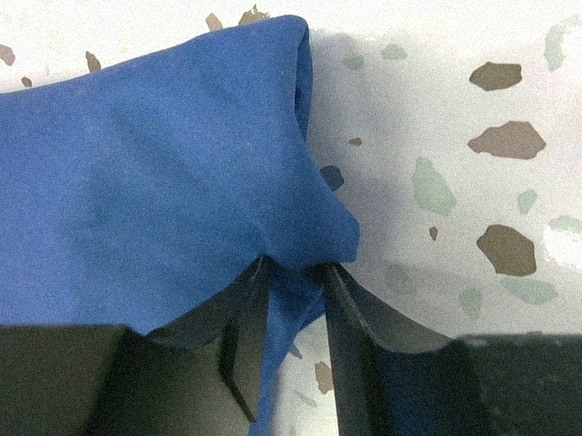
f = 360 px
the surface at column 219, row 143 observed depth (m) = 0.110
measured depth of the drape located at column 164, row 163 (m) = 0.118
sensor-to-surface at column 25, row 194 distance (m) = 0.135
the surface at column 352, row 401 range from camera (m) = 0.078
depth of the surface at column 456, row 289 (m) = 0.137
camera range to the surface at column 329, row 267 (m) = 0.133
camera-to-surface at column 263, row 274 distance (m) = 0.131
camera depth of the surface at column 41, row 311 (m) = 0.154
